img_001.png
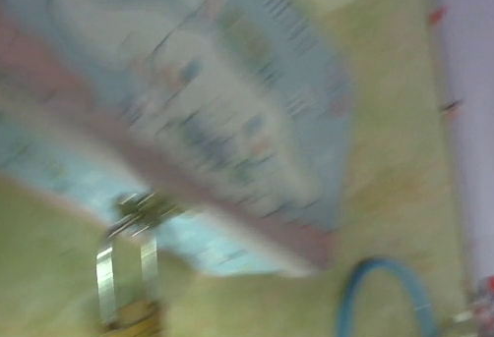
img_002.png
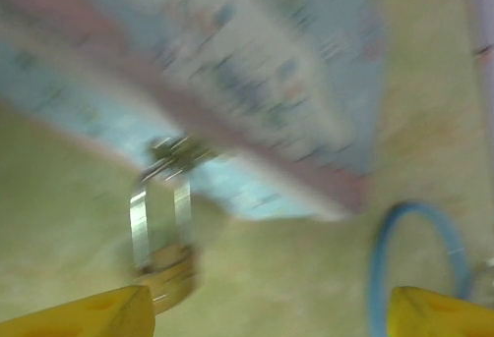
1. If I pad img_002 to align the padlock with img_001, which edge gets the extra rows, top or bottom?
Top
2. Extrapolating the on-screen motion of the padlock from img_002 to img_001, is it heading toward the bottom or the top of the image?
The bottom
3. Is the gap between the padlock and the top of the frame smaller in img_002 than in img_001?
Yes
